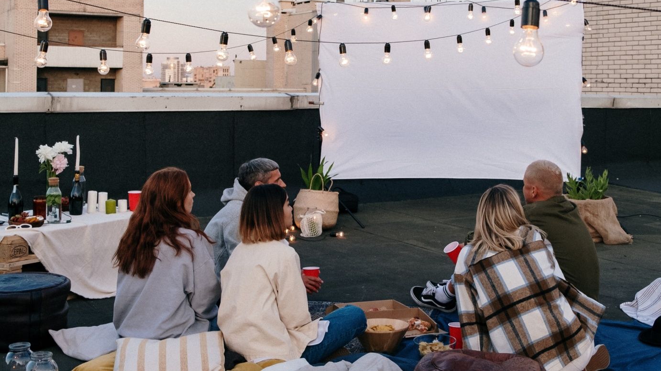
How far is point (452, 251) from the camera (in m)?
4.55
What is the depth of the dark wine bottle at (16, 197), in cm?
532.0
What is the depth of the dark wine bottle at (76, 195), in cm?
562.9
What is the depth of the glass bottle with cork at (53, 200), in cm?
535.2
